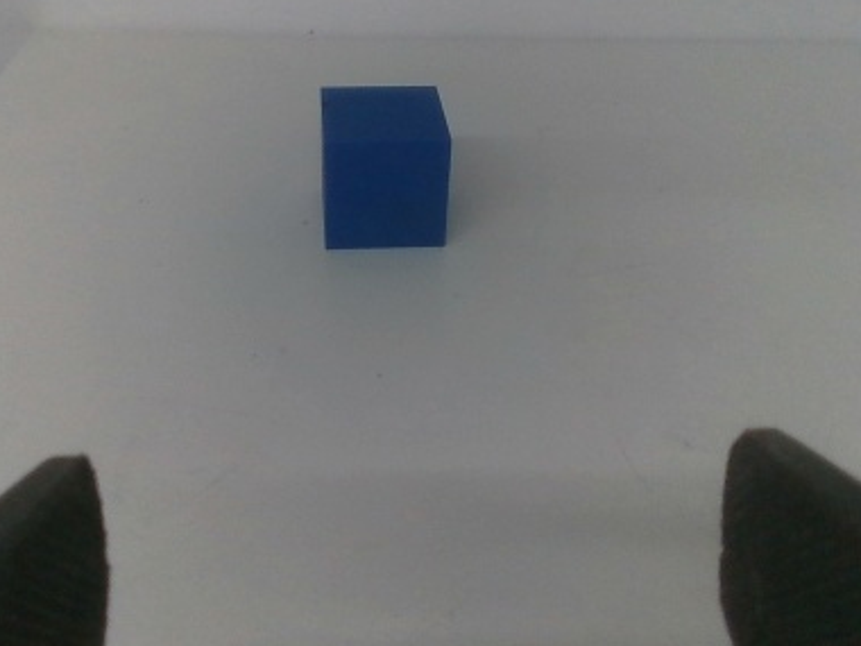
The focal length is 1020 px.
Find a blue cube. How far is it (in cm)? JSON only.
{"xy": [386, 132], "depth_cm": 40.8}
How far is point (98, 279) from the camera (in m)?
0.415
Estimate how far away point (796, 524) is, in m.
0.099
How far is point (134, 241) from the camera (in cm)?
43.9
